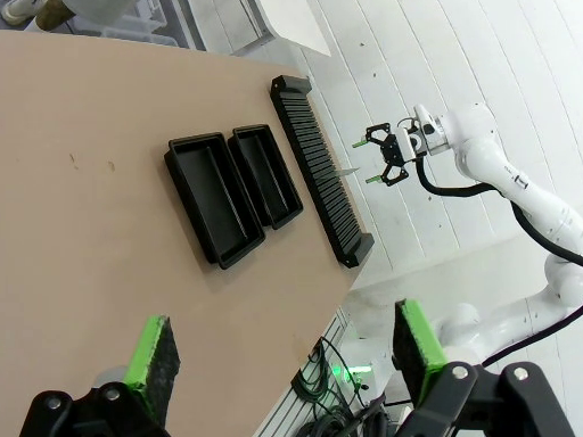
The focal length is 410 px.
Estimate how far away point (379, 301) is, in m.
2.141
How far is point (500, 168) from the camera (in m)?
0.818
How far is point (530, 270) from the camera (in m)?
1.819
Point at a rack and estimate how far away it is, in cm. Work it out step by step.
Position in the image: (319, 170)
Edge pixels: (284, 75), (360, 264)
Size in pixels = √((360 − 284)² + (264 − 75)²) = 204 px
Real size ≈ 48.9 cm
Distance = focal length × real size ÷ size in pixels = 410 × 48.9 ÷ 204 = 98.3 cm
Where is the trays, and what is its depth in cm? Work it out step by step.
Position in the image: (212, 201)
Edge pixels: (189, 137), (241, 258)
Size in pixels = √((241 − 189)² + (258 − 137)²) = 132 px
Real size ≈ 19.2 cm
Distance = focal length × real size ÷ size in pixels = 410 × 19.2 ÷ 132 = 59.6 cm
